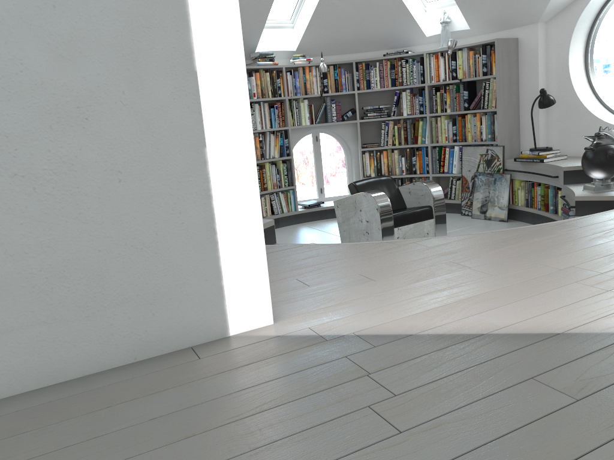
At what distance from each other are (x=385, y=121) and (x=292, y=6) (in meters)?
13.8

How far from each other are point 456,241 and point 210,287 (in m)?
1.47

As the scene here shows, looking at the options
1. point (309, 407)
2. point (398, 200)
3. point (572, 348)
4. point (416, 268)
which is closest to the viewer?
point (309, 407)

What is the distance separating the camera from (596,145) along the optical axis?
14.8 feet

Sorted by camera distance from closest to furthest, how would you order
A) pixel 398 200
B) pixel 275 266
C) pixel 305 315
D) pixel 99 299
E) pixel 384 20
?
pixel 99 299
pixel 305 315
pixel 275 266
pixel 398 200
pixel 384 20

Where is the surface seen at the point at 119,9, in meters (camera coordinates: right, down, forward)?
(-0.53, -0.58, 1.51)

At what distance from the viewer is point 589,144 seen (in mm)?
5662

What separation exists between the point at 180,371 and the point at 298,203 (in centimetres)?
576

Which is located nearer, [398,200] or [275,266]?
[275,266]

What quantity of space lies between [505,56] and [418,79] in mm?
1109

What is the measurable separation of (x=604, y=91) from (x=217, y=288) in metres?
25.6

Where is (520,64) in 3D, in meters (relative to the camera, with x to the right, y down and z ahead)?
(2.46, -1.73, 6.12)

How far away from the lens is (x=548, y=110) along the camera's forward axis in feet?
19.8

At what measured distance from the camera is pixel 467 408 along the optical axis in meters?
1.23

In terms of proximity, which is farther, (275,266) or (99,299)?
(275,266)

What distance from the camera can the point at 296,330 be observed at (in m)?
1.78

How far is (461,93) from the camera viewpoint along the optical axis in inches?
255

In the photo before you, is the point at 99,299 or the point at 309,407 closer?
the point at 309,407

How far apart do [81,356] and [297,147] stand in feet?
106

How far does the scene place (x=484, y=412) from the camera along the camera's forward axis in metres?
1.21

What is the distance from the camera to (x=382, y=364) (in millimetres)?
1486

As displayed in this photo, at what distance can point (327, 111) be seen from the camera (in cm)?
699

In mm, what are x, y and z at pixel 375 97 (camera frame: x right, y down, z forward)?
(927, -1592, 7238)
